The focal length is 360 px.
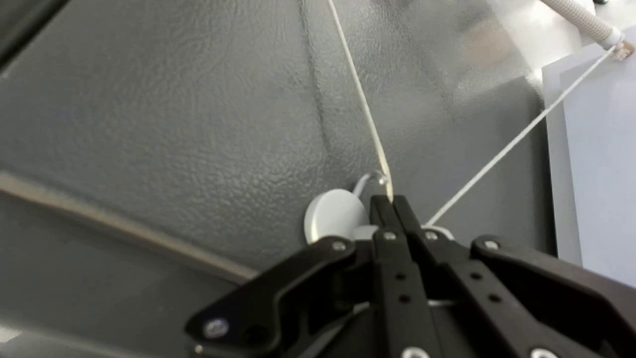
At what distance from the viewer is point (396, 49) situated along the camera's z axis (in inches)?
9.38

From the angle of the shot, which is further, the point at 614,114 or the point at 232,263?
the point at 614,114

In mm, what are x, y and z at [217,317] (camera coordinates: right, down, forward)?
(-25, 34, 89)

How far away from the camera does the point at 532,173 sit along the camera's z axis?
332mm

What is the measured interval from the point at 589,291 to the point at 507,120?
26.5cm

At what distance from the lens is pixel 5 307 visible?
10.1cm

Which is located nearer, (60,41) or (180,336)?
(180,336)

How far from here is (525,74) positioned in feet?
1.304

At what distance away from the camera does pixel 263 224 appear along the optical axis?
0.468 feet

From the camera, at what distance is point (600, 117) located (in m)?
0.302

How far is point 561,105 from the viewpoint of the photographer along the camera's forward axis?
343mm

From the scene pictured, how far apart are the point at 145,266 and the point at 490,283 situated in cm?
10.7

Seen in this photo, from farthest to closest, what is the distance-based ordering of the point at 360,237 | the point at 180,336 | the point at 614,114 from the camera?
the point at 614,114
the point at 360,237
the point at 180,336

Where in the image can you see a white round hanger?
(334,214)

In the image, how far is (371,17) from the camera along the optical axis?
23.0 cm

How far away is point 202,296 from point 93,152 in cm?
6.1

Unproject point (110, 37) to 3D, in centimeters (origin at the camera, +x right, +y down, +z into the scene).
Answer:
(-7.3, -4.9, 12.6)

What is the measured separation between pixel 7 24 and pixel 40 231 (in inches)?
2.65
